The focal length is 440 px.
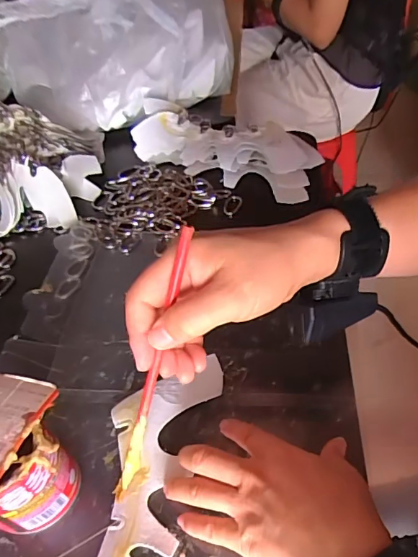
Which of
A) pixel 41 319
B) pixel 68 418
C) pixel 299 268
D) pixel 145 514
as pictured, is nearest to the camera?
pixel 299 268

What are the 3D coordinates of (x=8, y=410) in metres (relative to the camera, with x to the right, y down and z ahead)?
(-0.126, 0.086, 0.285)

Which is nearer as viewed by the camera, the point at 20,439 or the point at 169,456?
the point at 20,439

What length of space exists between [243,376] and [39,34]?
24.46 inches

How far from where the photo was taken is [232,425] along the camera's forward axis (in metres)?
0.317

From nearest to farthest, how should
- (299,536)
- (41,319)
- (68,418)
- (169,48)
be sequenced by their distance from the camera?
(299,536)
(68,418)
(41,319)
(169,48)

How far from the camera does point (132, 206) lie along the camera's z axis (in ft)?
1.784

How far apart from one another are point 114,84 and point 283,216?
303 mm

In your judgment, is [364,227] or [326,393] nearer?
[364,227]

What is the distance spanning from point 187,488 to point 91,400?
0.135 metres

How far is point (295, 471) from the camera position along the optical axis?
0.759ft

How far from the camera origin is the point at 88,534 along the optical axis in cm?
28.7

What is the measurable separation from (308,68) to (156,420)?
107.8cm

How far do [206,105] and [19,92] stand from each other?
0.259 m

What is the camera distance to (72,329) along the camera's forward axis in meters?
0.425

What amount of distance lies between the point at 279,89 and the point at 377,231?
105.1cm

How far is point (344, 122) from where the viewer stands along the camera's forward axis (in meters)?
1.223

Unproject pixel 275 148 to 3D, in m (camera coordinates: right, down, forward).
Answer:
(0.084, -0.151, 0.563)

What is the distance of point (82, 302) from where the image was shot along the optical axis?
1.489 feet

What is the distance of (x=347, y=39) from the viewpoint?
1.115m

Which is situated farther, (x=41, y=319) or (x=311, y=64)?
(x=311, y=64)

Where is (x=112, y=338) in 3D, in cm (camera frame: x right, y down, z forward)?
(-8.6, 5.9, 41.4)

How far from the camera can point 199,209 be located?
1.776 feet
